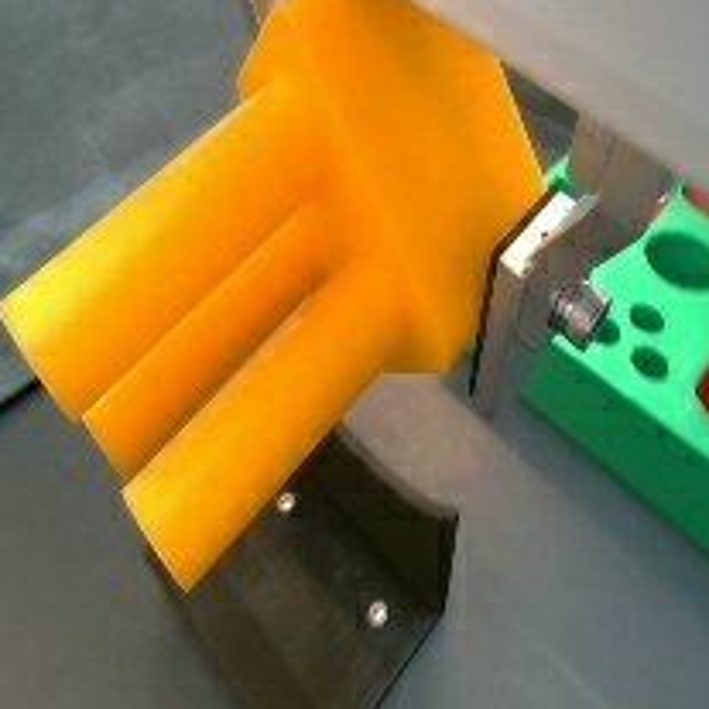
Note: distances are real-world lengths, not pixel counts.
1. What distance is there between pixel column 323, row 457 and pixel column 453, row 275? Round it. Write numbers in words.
eight inches
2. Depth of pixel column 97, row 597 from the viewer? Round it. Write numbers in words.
twelve inches
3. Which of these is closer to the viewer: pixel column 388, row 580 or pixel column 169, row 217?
pixel column 169, row 217
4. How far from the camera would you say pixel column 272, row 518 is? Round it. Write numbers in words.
twelve inches
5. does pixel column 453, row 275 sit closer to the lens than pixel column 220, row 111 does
yes
